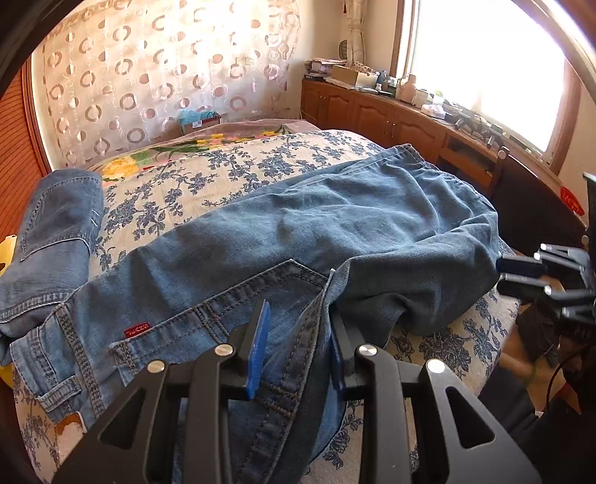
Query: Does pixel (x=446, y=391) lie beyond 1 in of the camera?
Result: Yep
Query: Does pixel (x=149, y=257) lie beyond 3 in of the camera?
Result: Yep
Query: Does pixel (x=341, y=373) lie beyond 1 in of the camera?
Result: Yep
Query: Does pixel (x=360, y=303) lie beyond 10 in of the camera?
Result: Nope
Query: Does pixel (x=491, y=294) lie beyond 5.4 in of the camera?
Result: Yep
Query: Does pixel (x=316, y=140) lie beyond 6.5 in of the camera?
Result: Yep
